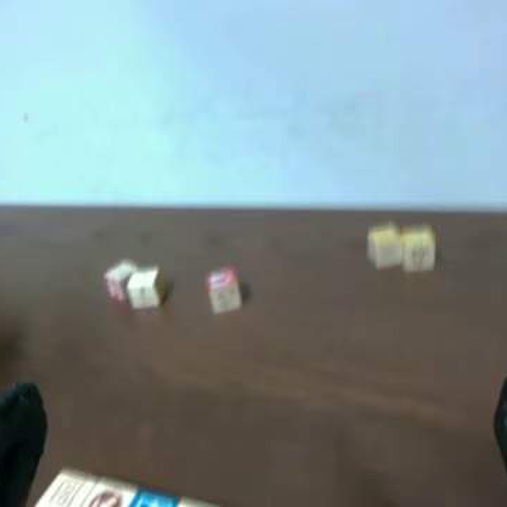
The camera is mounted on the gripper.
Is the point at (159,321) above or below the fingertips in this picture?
The point at (159,321) appears above the fingertips in the picture.
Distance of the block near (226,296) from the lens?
Looks like 46.8 cm.
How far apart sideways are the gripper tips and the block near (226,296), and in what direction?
From here, 3.8 cm left.
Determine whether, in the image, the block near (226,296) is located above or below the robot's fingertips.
In the image, the block near (226,296) is above the robot's fingertips.
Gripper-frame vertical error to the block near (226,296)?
Move the gripper 16.5 cm down.
